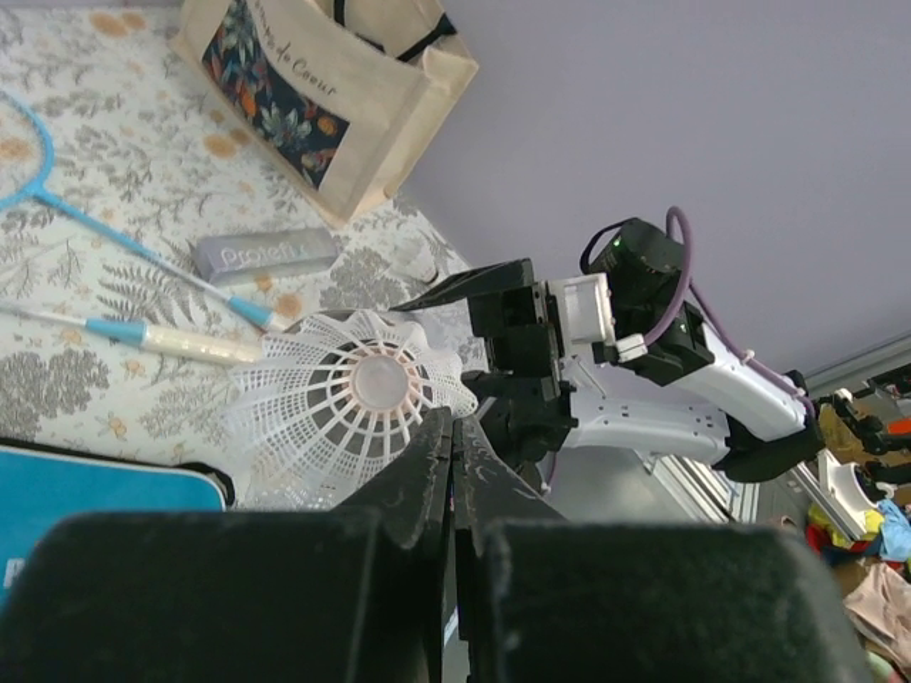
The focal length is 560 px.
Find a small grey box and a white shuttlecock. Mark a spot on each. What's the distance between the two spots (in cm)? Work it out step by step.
Small grey box: pixel (229, 259), depth ≈ 60.4 cm
White shuttlecock: pixel (333, 401), depth ≈ 18.0 cm
Offset across the image ≈ 23.7 cm
Depth offset = 60.4 - 18.0 = 42.4 cm
Straight-line distance = √(offset across the image² + depth offset²) = √(23.7² + 42.4²) = 48.6 cm
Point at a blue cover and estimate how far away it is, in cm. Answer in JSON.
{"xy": [46, 490], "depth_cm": 42.6}
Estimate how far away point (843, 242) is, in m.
0.705
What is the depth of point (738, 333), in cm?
81.9
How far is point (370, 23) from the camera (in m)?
0.772
